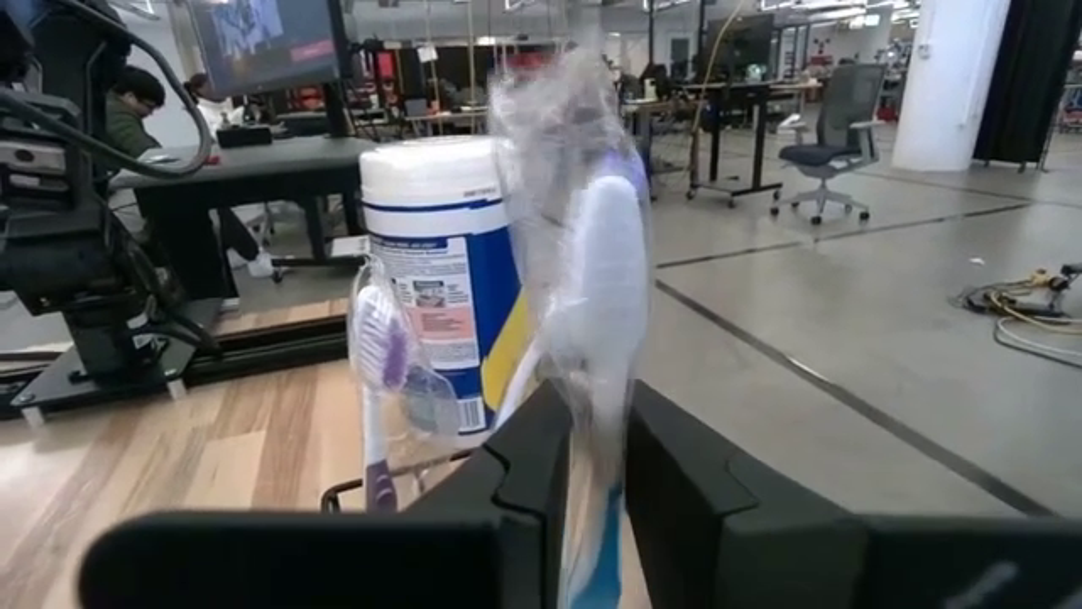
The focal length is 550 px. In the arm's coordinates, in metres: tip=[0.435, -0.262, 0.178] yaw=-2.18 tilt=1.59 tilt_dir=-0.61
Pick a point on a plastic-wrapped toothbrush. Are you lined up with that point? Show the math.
Plastic-wrapped toothbrush: pixel (582, 254)
Going straight down, the gripper lands at: (594, 399)
Offset right in the image ≈ -0.002 m
Offset up in the image ≈ -0.010 m (measured parallel to the ground, though from here the point appears above the landing spot)
Image right, in the arm's axes = (cos(yaw), sin(yaw)) = (cos(-2.18), sin(-2.18)) = (-0.572, -0.820)
Image up, in the arm's axes = (-sin(yaw), cos(yaw)) = (0.820, -0.572)
Move = offset right × image right + offset up × image up = -0.002 × (-0.572, -0.820) + (-0.010) × (0.820, -0.572) = (-0.007, 0.007) m
Goal = tip + move = (0.435, -0.262) + (-0.007, 0.007) = (0.428, -0.255) m
Distance to move = √((-0.007)² + 0.007²) = 0.010 m
Lined up (within 0.02 m)? 0.010 < 0.02, so yes
